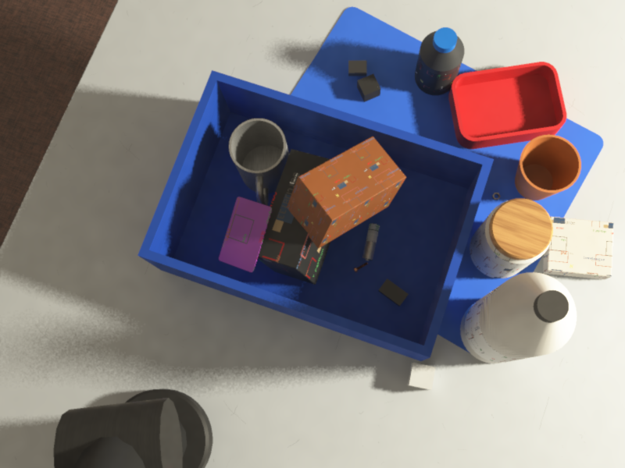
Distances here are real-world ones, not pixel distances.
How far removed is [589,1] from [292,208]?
1.827ft

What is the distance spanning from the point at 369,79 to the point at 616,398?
54.7 centimetres

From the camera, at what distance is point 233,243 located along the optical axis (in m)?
0.973

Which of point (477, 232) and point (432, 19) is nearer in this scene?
point (477, 232)

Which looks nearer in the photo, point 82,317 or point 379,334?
point 379,334

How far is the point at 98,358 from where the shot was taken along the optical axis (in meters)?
1.048

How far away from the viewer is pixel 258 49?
1128 millimetres

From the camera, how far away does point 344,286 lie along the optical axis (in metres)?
1.046

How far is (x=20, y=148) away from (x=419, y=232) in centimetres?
135.7

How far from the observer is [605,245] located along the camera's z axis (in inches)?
39.96

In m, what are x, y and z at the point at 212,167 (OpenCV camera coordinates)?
(-0.144, -0.096, 1.090)

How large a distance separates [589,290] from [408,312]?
24.7cm

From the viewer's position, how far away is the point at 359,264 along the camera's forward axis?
105.1cm

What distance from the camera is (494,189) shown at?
1067mm

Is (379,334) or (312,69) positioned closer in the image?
(379,334)

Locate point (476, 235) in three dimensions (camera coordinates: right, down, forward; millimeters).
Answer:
(215, 2, 1000)

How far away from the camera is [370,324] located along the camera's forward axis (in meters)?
1.034

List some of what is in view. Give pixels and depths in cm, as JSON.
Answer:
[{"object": "block", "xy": [357, 68], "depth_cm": 110.2}]
